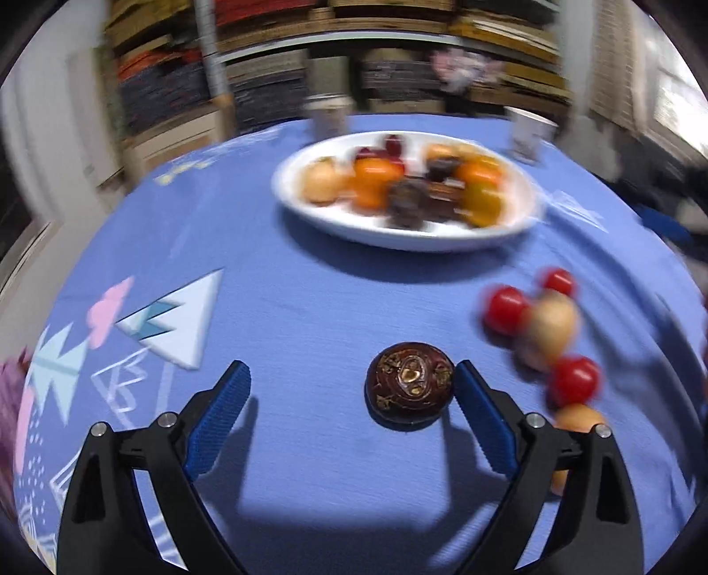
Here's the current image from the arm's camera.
Input: i need the depth for the blue patterned table at (309, 309)
No need to be exact.
Output: about 173 millimeters
Input: Please report the distance between the lens and the surface at (185, 183). No need to be exact.
Output: about 363 millimeters
Input: Check whether the distance from the camera to the surface at (348, 357) is below 100 millimeters. Reply YES or NO.
Output: NO
Input: Calculate the distance from the surface at (309, 451) to the blue patterned table at (309, 309). No need to be exact.
Output: about 88 millimeters
Input: distance from camera to the surface at (309, 451)? No need to be exact.
Output: about 114 millimeters
Input: between the surface at (388, 395) and the surface at (480, 327) which is further from camera
Output: the surface at (480, 327)
